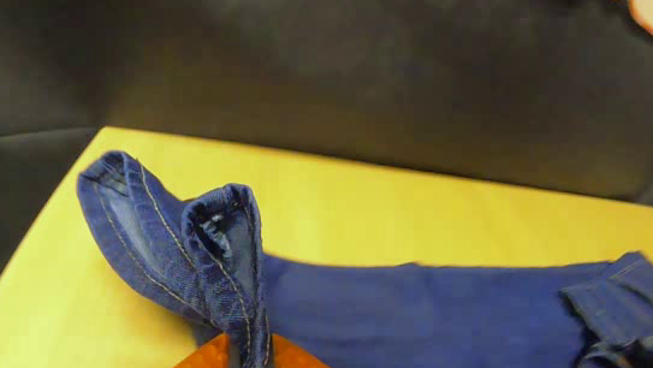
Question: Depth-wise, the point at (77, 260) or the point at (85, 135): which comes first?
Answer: The point at (77, 260).

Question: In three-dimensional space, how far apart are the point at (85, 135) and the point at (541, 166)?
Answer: 0.589 m.

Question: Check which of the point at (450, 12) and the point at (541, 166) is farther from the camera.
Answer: The point at (541, 166).

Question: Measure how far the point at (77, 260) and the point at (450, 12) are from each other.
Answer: 0.404 m.

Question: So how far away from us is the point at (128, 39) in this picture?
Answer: 0.291 m.

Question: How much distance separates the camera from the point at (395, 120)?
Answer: 0.407 m.

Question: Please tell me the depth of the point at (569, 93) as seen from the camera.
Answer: 0.412 m.

